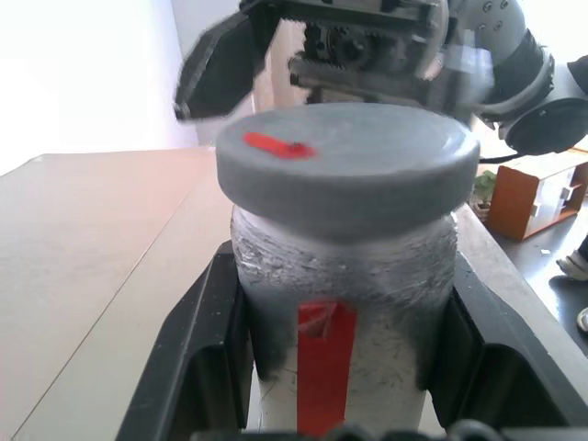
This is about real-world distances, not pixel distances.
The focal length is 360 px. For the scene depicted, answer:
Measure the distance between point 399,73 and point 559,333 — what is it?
249mm

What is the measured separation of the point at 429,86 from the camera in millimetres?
130

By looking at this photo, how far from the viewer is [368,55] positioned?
0.443 ft

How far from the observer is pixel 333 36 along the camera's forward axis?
0.453ft

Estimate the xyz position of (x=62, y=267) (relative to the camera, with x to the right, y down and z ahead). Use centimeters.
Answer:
(-25.2, 5.0, 38.8)

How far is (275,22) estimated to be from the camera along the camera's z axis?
0.458 feet

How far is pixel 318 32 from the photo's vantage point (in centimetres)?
14.1

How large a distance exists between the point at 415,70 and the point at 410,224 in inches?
3.77

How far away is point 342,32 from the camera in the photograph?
0.445 feet

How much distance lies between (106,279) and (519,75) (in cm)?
40.0

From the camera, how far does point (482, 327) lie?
0.061m

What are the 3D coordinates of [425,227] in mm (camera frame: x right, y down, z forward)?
(21, 1, 58)

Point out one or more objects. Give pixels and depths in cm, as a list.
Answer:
- red strip (324,364): 6.5 cm

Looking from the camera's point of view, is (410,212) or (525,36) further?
(525,36)

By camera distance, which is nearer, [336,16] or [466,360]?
[466,360]

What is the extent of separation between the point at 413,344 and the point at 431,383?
0.69 inches

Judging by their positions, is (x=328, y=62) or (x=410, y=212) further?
(x=328, y=62)

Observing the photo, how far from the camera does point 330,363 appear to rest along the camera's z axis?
6.5 cm
